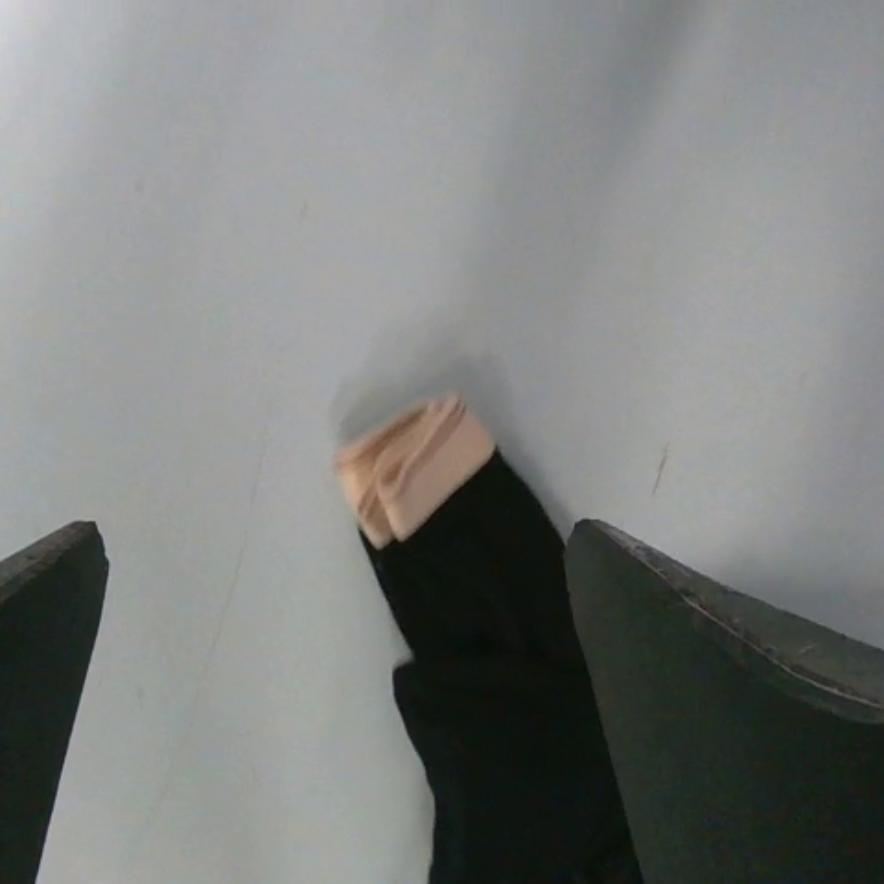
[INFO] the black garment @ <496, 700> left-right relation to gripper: Right.
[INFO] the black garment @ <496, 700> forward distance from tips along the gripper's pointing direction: 5.6cm.
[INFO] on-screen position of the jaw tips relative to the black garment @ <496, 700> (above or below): Above.
